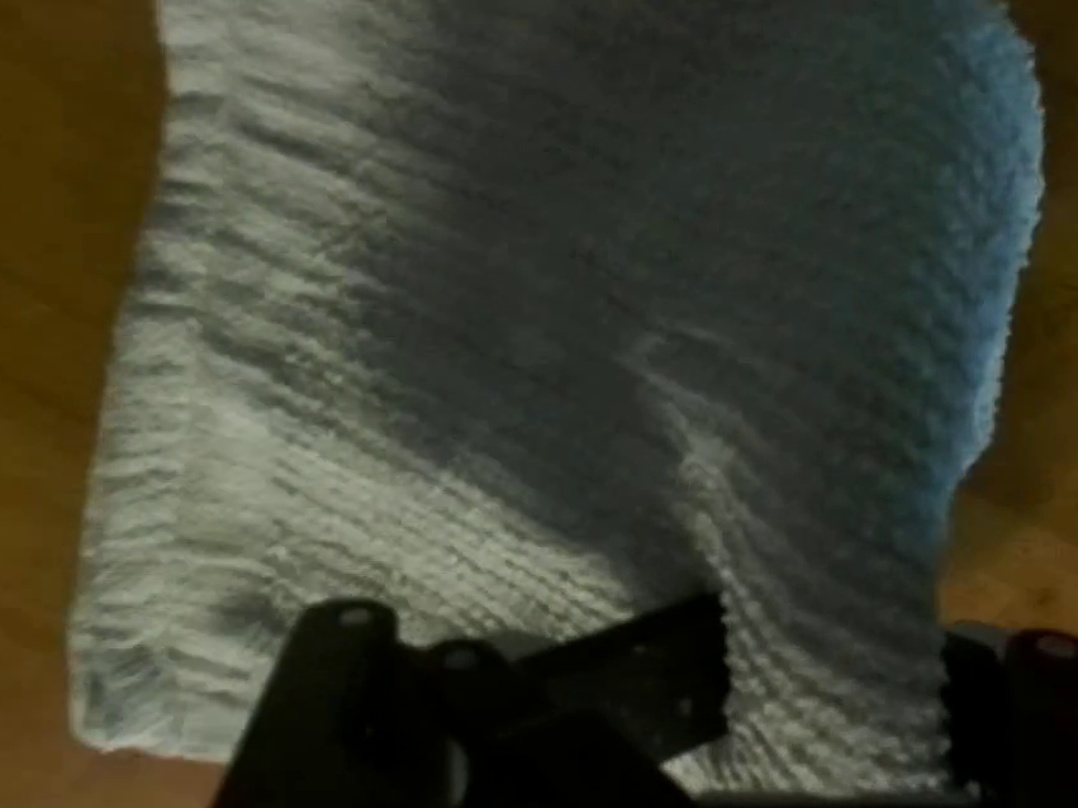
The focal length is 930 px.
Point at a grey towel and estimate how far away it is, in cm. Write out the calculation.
Pixel: (584, 248)
Edges: (115, 349), (992, 403)
Apparent span = sqrt((992 - 115)^2 + (403 - 349)^2) = 879 px
Physical span ≈ 15.0 cm
Depth = focal length * physical span / apparent span = 930 * 15.0 / 879 = 15.9 cm
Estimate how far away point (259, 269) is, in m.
0.17
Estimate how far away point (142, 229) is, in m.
0.17
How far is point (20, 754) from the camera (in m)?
0.21
